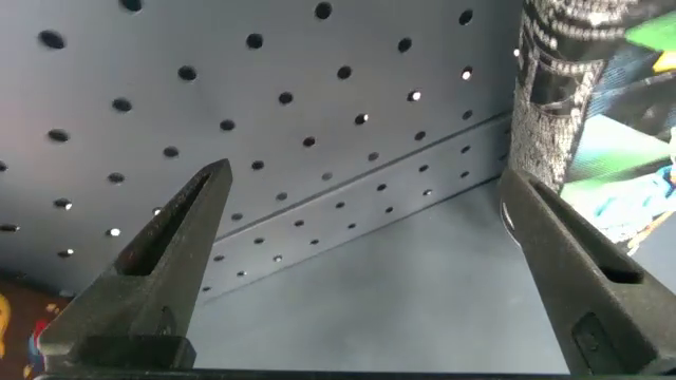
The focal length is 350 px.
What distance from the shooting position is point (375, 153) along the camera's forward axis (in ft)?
0.56

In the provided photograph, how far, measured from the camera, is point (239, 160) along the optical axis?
0.486 ft

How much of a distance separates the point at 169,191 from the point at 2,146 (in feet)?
0.18

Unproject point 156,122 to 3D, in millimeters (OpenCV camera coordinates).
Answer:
(-66, -26, 124)

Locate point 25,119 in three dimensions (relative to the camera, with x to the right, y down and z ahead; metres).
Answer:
(-0.101, -0.024, 0.110)

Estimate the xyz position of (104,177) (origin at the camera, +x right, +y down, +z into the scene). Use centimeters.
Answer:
(-9.2, -0.6, 13.4)

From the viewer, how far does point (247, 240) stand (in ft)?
0.62

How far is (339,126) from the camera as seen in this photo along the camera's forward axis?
152 mm

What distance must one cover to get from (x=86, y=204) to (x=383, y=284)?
151 mm

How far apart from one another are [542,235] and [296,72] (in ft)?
0.32

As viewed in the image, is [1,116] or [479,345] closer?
[1,116]

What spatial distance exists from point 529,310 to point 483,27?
13.8cm

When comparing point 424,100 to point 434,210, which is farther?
point 434,210

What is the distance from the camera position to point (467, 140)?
0.605ft

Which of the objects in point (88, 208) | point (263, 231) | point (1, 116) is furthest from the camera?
point (263, 231)

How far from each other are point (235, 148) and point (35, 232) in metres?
0.09

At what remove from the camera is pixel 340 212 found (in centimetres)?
19.6

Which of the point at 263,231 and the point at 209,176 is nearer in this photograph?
the point at 209,176

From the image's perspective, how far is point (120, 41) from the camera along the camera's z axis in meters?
0.10

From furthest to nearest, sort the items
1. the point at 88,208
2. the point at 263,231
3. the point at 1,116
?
1. the point at 263,231
2. the point at 88,208
3. the point at 1,116

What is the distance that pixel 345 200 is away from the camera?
18.9 cm

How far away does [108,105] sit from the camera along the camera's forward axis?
0.375 ft

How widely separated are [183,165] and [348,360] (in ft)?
0.42
